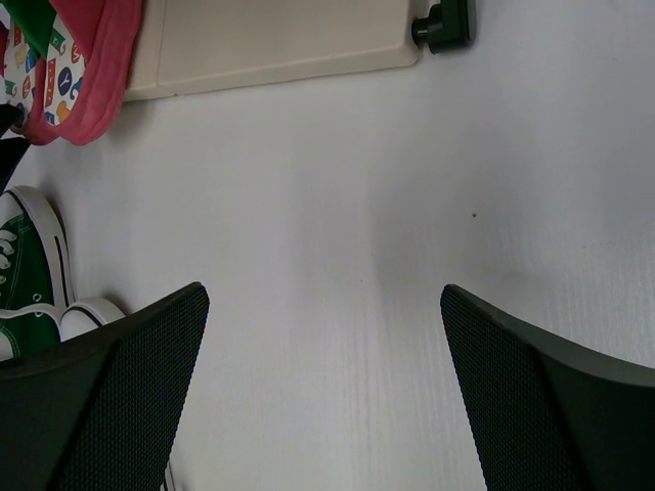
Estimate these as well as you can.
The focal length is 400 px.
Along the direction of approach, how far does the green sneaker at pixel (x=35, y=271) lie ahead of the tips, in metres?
0.168
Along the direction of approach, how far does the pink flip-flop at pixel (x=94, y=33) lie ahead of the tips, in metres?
0.268
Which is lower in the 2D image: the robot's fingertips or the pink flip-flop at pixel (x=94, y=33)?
the robot's fingertips
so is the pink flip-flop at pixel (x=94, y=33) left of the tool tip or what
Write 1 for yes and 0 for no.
1
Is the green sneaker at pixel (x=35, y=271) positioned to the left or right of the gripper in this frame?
left
